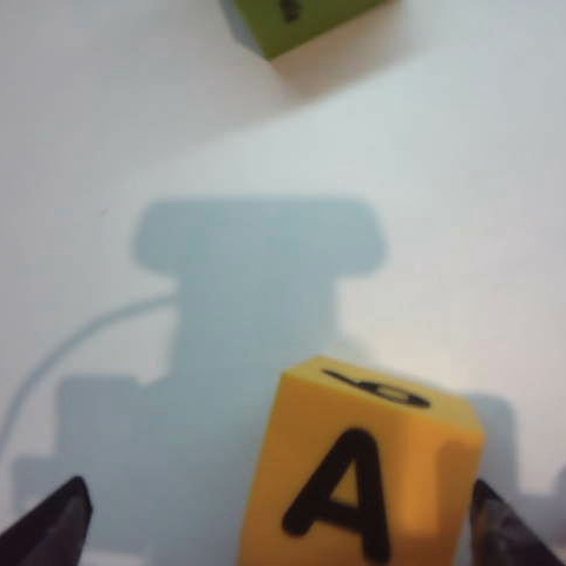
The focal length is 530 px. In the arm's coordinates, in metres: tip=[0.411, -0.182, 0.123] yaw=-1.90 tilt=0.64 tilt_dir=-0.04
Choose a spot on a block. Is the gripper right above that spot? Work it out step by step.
Block: pixel (363, 480)
Going straight down, the gripper lands at: (317, 459)
Error right in the image ≈ 0.011 m
Error up in the image ≈ -0.005 m
Image right, in the arm's axes = (cos(yaw), sin(yaw)) = (cos(-1.90), sin(-1.90)) = (-0.323, -0.946)
Image up, in the arm's axes = (-sin(yaw), cos(yaw)) = (0.946, -0.323)
Move = error right * image right + error up * image up = 0.011 * (-0.323, -0.946) + (-0.005) * (0.946, -0.323) = (-0.008, -0.009) m
Goal = tip + move = (0.411, -0.182) + (-0.008, -0.009) = (0.403, -0.191) m
Distance to move = sqrt((-0.008)^2 + (-0.009)^2) = 0.012 m
Lined up (within 0.02 m)? 0.012 < 0.02, so yes
